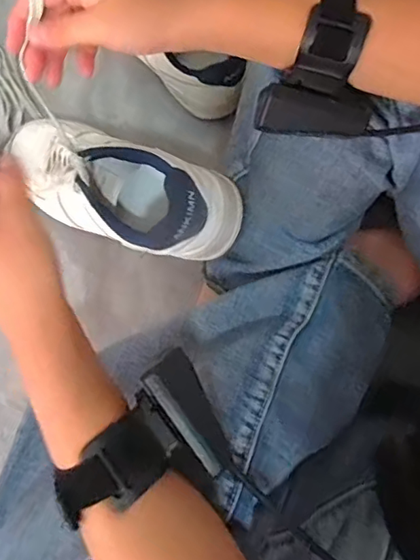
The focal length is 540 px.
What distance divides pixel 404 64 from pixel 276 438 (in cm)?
25.1

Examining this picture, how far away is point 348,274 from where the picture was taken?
17.86 inches

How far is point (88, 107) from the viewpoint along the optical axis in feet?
1.845

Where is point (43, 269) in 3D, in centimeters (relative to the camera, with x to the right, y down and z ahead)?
(-9.6, -0.7, 30.7)

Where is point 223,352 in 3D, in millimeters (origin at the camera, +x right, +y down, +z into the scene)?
(8, 50, 416)

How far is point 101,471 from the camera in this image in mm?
289

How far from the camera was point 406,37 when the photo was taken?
0.323 metres

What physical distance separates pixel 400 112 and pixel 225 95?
19.0cm

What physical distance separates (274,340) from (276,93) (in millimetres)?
180

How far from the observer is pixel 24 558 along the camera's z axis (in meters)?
0.332

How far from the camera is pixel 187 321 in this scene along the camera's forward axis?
1.431ft

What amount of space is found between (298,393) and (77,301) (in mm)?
256

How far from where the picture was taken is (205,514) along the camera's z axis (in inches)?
12.32

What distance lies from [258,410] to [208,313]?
89mm

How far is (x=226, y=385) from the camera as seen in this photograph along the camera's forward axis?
393 millimetres

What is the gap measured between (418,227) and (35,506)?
1.142 feet

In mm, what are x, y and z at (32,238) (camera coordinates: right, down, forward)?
(-104, -25, 308)

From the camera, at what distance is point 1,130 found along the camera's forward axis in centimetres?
54.7
